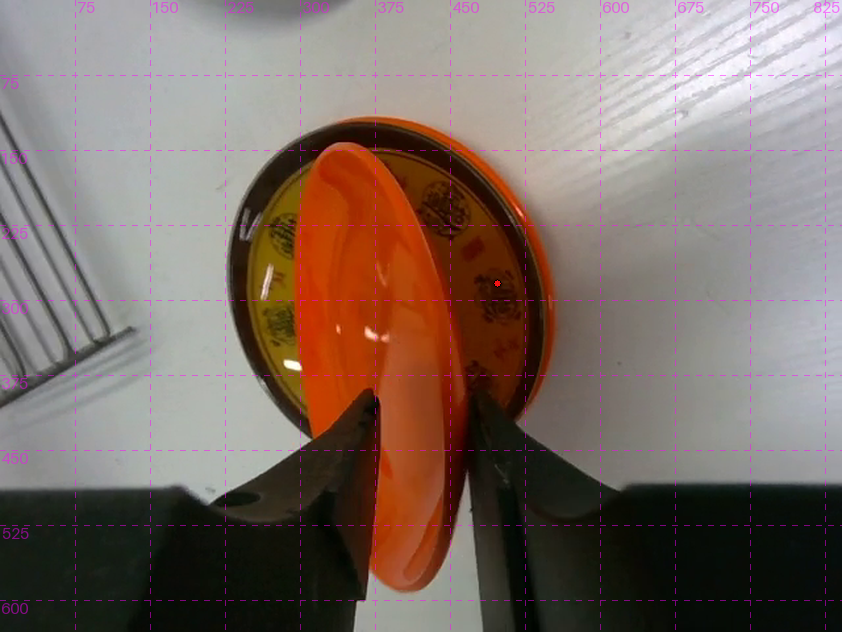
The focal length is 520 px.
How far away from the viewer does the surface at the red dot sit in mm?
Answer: About 195 millimetres
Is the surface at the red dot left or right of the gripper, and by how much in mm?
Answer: Right: 29 millimetres
